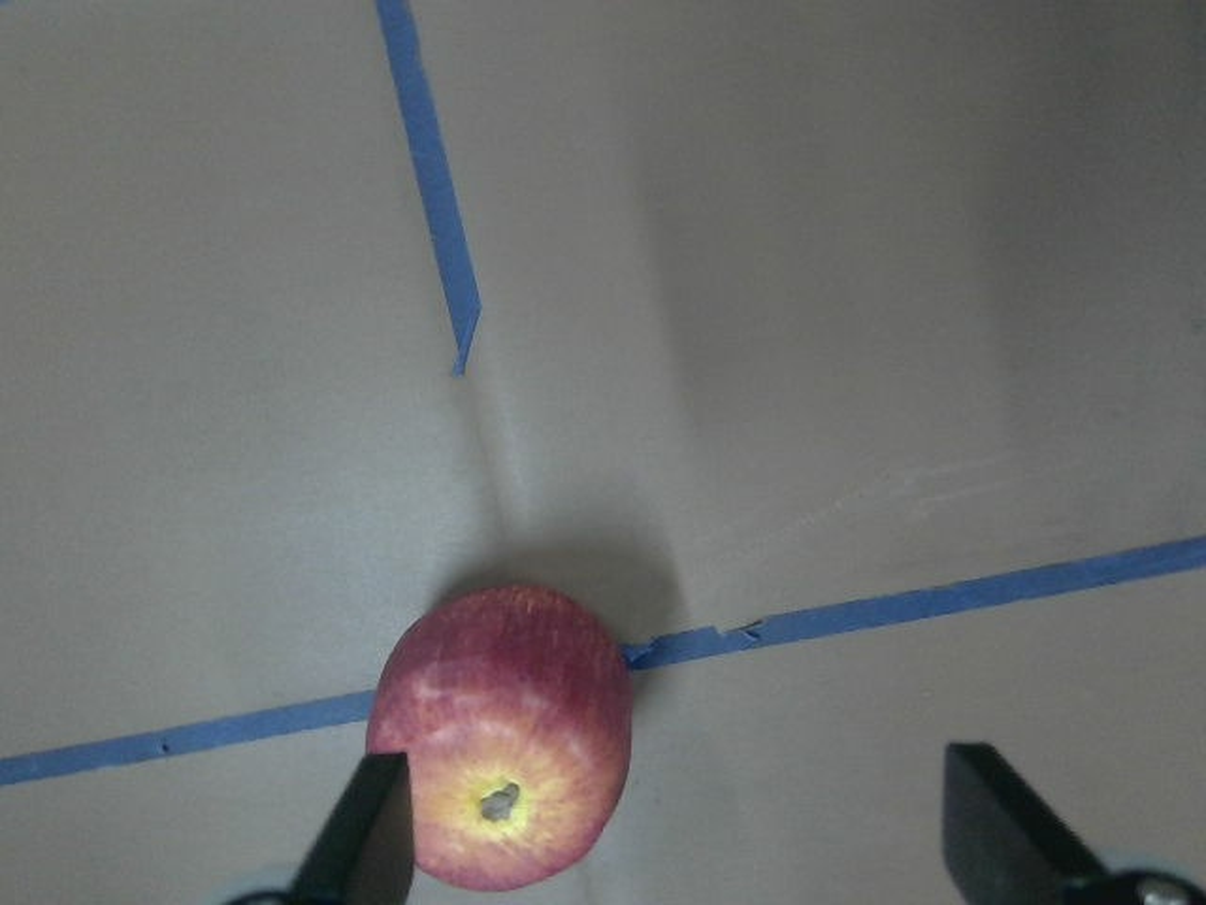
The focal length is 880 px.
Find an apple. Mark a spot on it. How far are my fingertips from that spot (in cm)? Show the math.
Where the fingertips would meet: at (671, 770), depth: about 16.0 cm
Apple: at (504, 689), depth: about 21.9 cm
Ahead = object depth - fingertip depth = 21.9 - 16.0 = 5.9 cm
Right of the fingertips: about -3.7 cm
Down from the fingertips: about 0.1 cm
Straight-line distance = sqrt(ahead^2 + right^2 + down^2) = sqrt(5.9^2 + (-3.7)^2 + 0.1^2) = 7.0 cm
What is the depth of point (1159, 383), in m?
0.252
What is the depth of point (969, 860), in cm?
13.5
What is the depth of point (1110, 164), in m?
0.240
